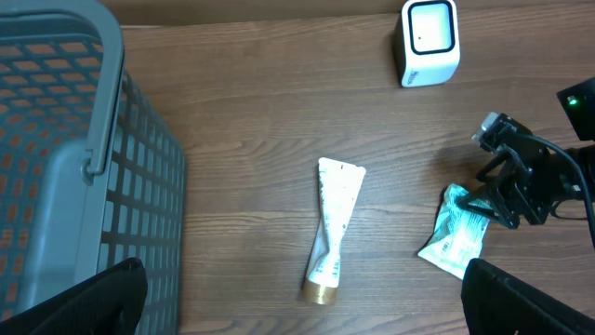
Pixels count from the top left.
the grey basket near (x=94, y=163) forward distance from tips along the gripper's axis (centimetres): 13.5
the white tube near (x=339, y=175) lateral side vs the fingertips: right
the grey basket L/R of the gripper: left
